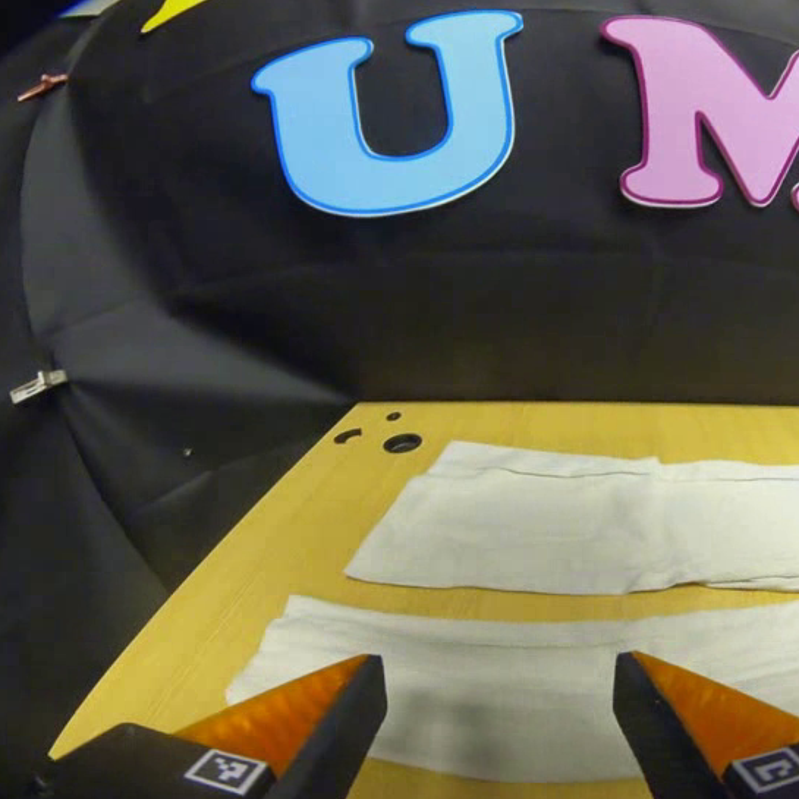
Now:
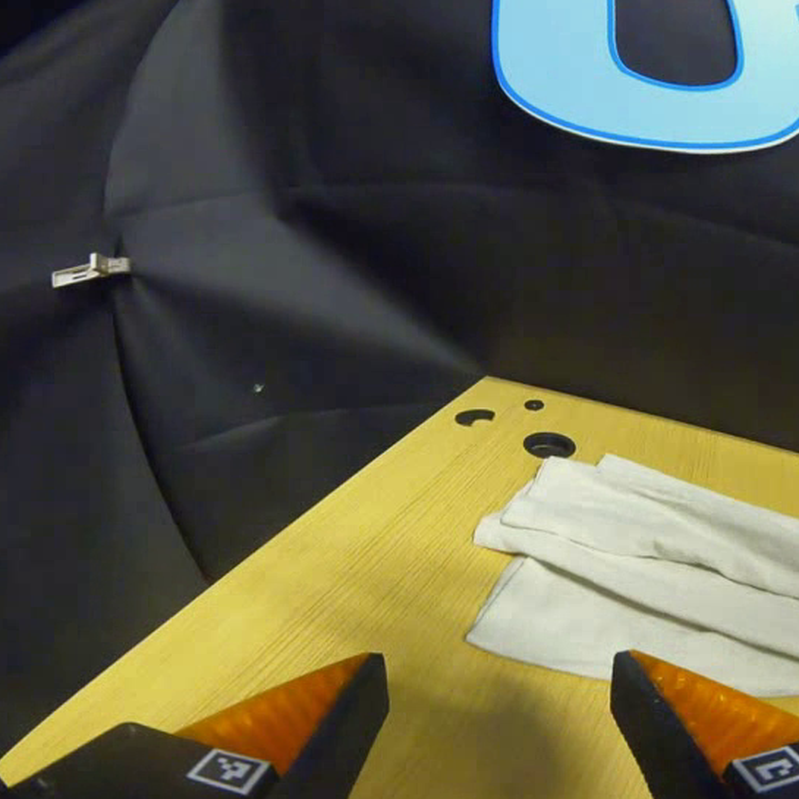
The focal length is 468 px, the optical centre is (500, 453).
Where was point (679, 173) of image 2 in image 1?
[432, 222]
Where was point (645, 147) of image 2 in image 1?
[401, 211]
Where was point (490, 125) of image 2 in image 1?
[297, 218]
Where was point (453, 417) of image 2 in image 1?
[332, 439]
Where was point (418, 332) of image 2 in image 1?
[298, 382]
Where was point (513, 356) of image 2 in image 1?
[372, 384]
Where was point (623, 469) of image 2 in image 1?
[462, 450]
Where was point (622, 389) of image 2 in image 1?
[454, 390]
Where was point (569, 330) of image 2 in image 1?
[399, 355]
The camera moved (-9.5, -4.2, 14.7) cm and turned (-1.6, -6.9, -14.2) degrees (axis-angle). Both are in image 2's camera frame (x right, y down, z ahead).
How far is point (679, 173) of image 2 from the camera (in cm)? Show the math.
In image 1: (432, 222)
Lens distortion: too large to triangulate
Depth ≈ 30.4 cm
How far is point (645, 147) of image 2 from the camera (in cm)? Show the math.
In image 1: (401, 211)
Lens distortion: too large to triangulate
Depth ≈ 28.9 cm
